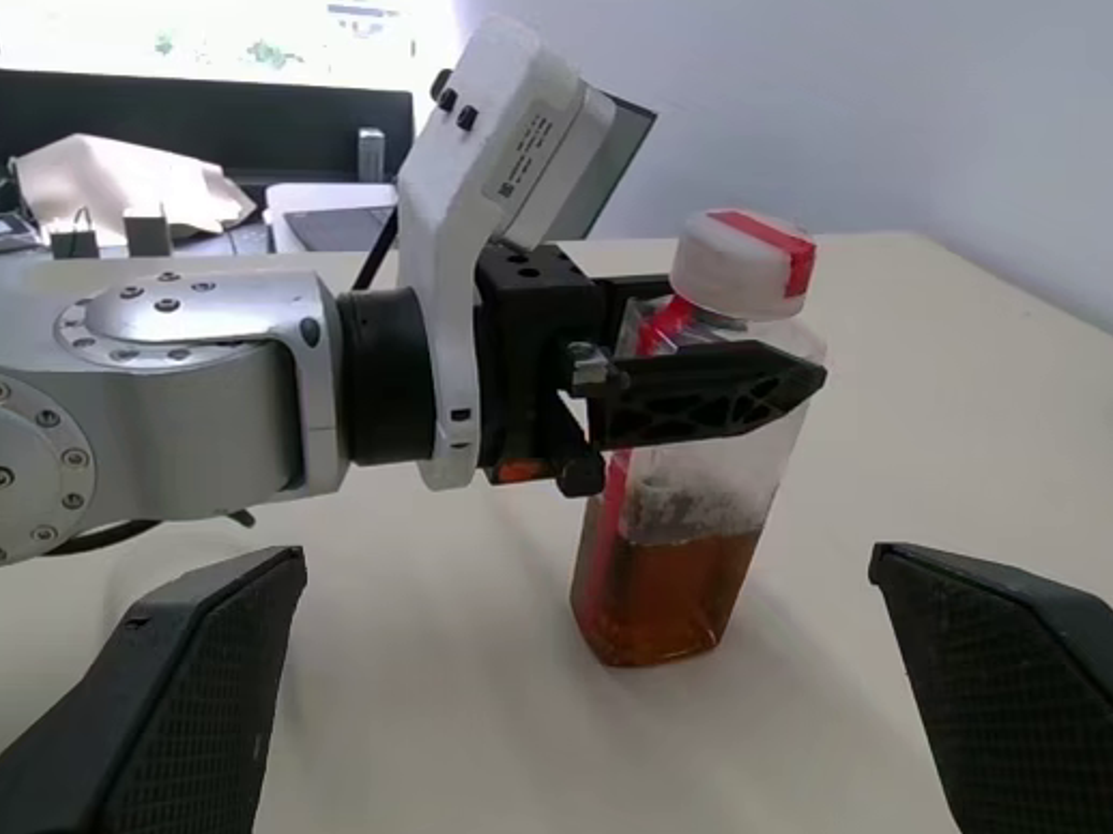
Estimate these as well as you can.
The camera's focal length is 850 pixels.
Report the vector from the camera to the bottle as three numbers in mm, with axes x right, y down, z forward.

56, 10, 275

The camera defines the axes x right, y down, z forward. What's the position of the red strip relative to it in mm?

77, -63, 220

